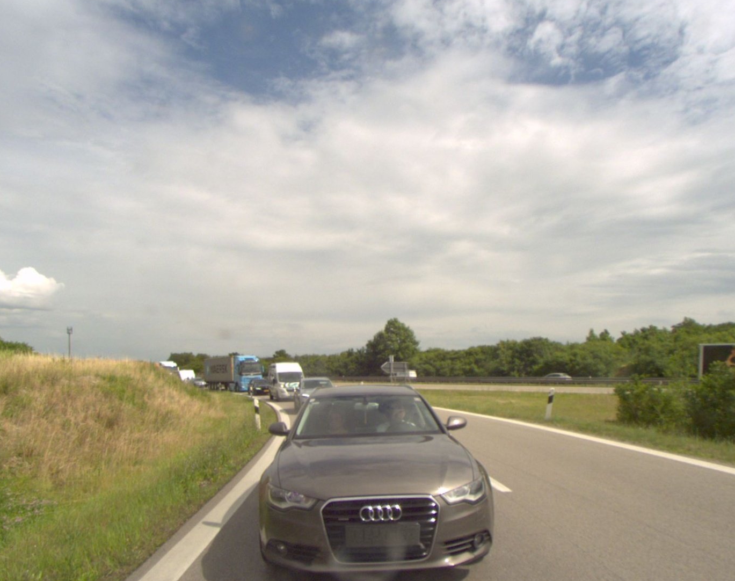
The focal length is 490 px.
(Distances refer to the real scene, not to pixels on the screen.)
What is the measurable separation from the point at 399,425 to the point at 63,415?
412 inches

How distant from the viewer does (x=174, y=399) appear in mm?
22973

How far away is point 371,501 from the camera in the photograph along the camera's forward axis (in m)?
3.16

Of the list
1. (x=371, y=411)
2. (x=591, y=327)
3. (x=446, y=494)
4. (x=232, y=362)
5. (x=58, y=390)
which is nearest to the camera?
(x=446, y=494)

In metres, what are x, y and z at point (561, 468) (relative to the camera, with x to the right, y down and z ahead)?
(3.34, 3.05, 8.11)

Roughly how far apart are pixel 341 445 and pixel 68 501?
18.1 feet

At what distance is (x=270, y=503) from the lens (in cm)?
332

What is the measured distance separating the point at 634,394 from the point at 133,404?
20.6 meters

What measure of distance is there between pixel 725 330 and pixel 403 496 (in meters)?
72.8

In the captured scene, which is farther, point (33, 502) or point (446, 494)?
point (33, 502)

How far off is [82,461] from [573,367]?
220 ft

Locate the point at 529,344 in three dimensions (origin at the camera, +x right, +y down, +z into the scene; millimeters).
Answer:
(24707, 8502, 75576)

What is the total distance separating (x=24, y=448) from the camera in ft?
29.8

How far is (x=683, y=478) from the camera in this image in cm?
726

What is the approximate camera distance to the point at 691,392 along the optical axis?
661 inches

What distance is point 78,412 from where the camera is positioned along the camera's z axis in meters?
12.7

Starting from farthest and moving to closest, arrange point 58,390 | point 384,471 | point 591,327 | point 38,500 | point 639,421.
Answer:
point 591,327 → point 639,421 → point 58,390 → point 38,500 → point 384,471

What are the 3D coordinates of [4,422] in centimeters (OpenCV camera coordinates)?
(-760, 271, 960)

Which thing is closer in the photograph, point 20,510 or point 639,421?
point 20,510

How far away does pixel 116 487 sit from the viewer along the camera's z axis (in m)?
8.54

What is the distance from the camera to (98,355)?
28.9m

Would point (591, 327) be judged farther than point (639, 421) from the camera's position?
Yes

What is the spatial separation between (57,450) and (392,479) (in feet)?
31.0
